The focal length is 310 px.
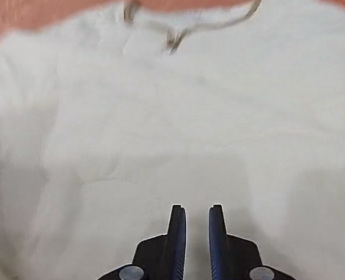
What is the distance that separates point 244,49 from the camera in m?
0.252

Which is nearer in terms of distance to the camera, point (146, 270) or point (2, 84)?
point (146, 270)

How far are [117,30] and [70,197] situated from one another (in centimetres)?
21.1

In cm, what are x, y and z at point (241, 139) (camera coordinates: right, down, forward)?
(4.0, 0.0, 18.0)

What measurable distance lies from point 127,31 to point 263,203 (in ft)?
0.806

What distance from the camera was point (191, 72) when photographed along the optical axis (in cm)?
24.7

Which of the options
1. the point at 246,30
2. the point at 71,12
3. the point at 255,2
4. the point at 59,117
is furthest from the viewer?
the point at 71,12

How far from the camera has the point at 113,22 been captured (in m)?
0.337

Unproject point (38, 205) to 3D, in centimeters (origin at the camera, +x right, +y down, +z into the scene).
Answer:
(-8.3, 4.0, 17.9)

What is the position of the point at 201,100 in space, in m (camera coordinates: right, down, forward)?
(0.020, -0.027, 0.216)

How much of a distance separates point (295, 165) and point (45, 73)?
0.758ft

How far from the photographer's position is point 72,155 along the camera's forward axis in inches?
7.85

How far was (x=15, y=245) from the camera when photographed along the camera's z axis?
16.3 centimetres

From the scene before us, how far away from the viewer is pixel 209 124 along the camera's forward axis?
0.195m

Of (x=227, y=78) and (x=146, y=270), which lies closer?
(x=146, y=270)

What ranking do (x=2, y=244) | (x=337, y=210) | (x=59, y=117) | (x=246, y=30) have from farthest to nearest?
1. (x=246, y=30)
2. (x=59, y=117)
3. (x=2, y=244)
4. (x=337, y=210)

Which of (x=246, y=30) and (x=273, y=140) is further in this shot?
(x=246, y=30)

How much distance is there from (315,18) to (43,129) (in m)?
0.252

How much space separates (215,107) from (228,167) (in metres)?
0.056

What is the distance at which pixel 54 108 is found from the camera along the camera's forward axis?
235 mm

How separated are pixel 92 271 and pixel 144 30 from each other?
0.818 ft

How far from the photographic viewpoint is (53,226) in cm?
16.6

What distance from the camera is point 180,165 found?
0.569 feet
